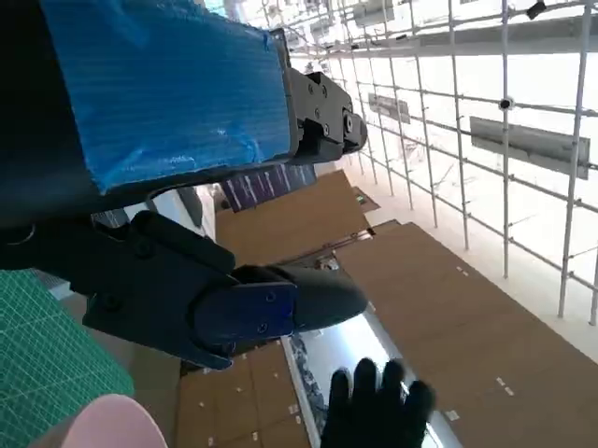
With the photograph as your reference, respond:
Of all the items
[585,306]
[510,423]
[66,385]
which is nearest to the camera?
[66,385]

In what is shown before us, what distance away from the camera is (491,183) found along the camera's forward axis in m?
3.74

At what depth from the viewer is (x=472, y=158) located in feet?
12.73

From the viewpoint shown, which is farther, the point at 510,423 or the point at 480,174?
the point at 480,174

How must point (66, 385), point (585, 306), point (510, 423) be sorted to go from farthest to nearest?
point (585, 306), point (510, 423), point (66, 385)

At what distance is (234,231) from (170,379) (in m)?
1.51

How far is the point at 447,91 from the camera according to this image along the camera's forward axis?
3.97 m

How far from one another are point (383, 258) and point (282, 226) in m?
0.96

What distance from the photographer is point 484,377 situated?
207.5cm

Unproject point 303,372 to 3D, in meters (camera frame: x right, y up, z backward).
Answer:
(0.035, -0.958, -2.389)

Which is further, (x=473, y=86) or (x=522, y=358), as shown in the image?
(x=473, y=86)

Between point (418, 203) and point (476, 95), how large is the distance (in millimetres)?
1514

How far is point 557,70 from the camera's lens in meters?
2.73

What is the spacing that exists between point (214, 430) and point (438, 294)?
1800 millimetres

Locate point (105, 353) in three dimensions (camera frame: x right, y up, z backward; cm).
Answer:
(-26.9, -17.8, -50.8)

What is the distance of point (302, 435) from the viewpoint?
1835mm

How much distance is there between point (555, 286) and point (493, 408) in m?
1.66

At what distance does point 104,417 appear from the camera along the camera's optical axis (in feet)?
0.96

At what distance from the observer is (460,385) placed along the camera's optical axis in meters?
2.07

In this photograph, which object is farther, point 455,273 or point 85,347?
point 455,273

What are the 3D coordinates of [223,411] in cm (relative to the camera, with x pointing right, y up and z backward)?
(-42.5, -106.3, -209.1)

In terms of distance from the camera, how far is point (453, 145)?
4117mm

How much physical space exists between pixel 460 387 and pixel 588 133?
6.744ft
